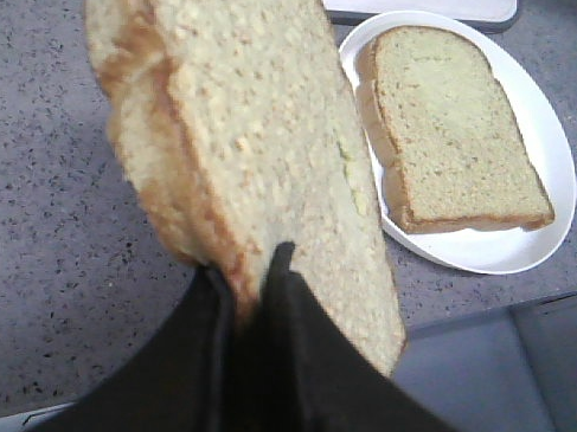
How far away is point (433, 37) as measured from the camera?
387mm

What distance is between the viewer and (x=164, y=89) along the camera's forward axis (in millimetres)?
102

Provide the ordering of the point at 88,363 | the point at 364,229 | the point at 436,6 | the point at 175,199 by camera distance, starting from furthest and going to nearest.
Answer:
the point at 436,6 > the point at 88,363 > the point at 364,229 > the point at 175,199

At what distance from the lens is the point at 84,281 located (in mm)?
261

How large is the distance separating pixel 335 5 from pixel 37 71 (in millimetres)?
200

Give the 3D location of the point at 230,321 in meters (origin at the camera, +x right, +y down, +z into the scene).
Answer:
(-0.010, 0.019, 0.104)

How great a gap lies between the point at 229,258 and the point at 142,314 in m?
0.173

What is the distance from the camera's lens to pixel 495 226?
1.192ft

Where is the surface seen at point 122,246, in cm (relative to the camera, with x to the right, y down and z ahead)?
(-7.9, 1.5, 27.5)

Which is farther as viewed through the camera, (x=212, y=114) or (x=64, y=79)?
(x=64, y=79)

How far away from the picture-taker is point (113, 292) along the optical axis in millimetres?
265

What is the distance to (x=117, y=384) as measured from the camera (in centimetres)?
7.5

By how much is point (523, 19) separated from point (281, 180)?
42.7 centimetres

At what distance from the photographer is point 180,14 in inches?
4.22

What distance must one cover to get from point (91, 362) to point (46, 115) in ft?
0.400

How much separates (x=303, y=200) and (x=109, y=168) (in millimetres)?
175

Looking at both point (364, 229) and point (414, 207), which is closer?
point (364, 229)

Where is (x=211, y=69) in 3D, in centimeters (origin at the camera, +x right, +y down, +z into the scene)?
(-1.5, -2.9, 11.1)

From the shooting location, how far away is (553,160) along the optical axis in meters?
0.404

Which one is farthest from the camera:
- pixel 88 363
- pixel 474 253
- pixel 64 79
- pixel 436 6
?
pixel 436 6

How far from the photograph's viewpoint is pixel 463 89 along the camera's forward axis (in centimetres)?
38.0

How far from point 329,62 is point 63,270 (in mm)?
162

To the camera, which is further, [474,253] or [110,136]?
[474,253]
